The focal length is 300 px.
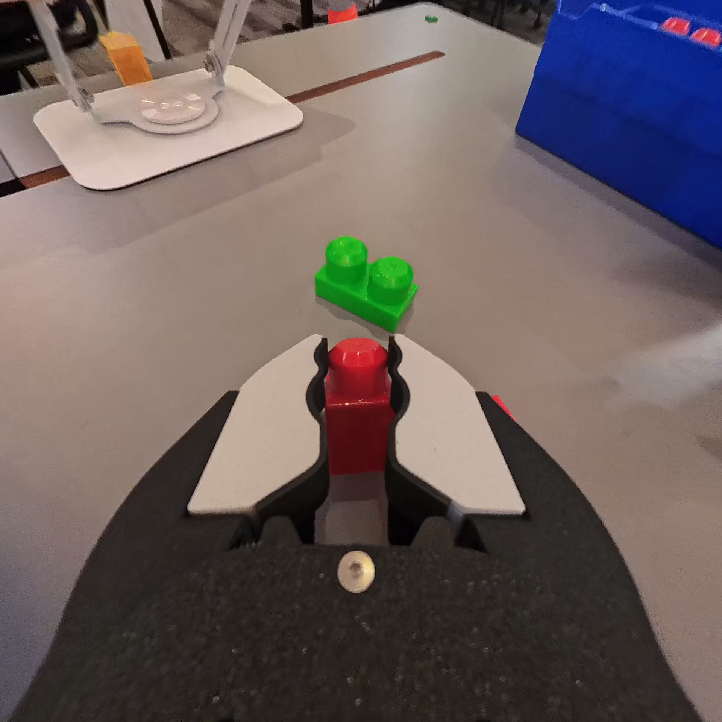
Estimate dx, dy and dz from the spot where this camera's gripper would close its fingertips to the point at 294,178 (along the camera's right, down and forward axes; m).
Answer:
(-0.061, -0.159, 0.136)

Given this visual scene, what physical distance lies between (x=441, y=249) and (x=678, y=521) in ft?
0.72

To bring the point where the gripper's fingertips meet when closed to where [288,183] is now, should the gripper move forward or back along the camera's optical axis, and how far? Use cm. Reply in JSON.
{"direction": "forward", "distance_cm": 13.2}

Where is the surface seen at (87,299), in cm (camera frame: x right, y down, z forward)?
(-18.4, -4.2, 20.3)

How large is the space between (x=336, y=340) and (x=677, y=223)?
33.5 centimetres

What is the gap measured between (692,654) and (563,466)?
0.09m

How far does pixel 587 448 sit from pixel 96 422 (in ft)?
0.91

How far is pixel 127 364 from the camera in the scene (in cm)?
18.3

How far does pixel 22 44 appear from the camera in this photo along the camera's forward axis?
107.4 cm

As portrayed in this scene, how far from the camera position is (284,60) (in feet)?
1.30

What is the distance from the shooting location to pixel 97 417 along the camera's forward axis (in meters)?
0.17

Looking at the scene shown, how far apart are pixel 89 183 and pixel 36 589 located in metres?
0.29

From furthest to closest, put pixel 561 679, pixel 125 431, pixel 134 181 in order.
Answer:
pixel 134 181 > pixel 125 431 > pixel 561 679

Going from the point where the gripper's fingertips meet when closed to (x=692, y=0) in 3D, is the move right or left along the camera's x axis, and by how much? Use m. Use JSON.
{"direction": "right", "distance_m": 0.348}

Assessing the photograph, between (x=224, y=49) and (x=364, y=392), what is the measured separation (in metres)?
0.40

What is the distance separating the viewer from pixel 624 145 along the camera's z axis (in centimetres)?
27.5

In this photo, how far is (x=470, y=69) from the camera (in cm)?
41.9

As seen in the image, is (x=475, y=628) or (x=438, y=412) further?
(x=438, y=412)

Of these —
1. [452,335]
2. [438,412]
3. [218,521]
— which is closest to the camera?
[218,521]

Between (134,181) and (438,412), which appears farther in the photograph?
(134,181)

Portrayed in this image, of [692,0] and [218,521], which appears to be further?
[692,0]

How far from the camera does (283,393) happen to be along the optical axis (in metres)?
0.09

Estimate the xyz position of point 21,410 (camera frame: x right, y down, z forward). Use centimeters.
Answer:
(-18.7, 2.7, 16.7)

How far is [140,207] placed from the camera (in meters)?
0.25

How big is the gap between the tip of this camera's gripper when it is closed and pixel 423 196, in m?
0.20

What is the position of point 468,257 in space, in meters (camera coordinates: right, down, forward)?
(0.086, -0.084, 0.244)

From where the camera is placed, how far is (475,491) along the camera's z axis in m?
0.07
